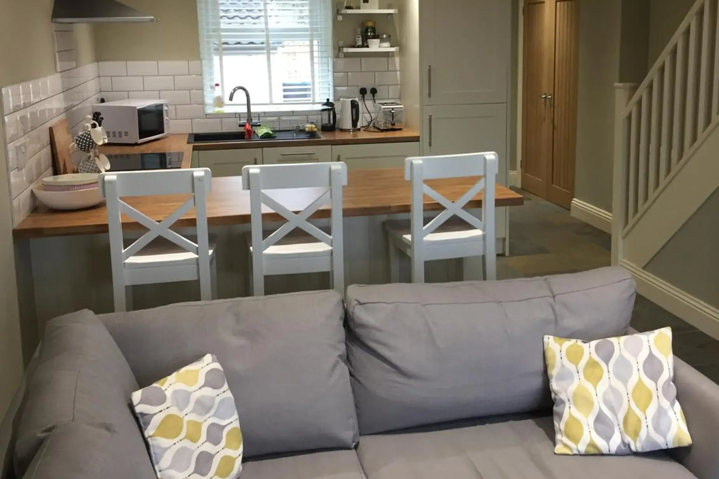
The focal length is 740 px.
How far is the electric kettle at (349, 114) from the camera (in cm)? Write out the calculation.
Edge pixels: (348, 98), (348, 130)
Actual size: about 25.2 cm
Size in the image = 130 - 98 = 32 px
Depth = focal length * actual size / size in the image = 740 * 25.2 / 32 = 582.8 cm
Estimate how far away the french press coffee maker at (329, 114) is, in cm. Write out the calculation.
Edge pixels: (328, 98), (329, 131)
Actual size: about 25.9 cm
Size in the image = sqrt((329 - 328)^2 + (131 - 98)^2) = 33 px
Depth = focal length * actual size / size in the image = 740 * 25.9 / 33 = 580.8 cm
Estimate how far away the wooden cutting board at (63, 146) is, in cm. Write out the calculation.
Edge pixels: (59, 119), (64, 174)
Actual size: about 28.8 cm
Size in the image = sqrt((64 - 59)^2 + (174 - 119)^2) = 55 px
Depth = focal length * actual size / size in the image = 740 * 28.8 / 55 = 387.5 cm
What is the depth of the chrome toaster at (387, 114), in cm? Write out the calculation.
Edge pixels: (372, 121), (402, 120)
Actual size: about 23.7 cm
Size in the image = sqrt((402 - 372)^2 + (121 - 120)^2) = 30 px
Depth = focal length * actual size / size in the image = 740 * 23.7 / 30 = 584.6 cm
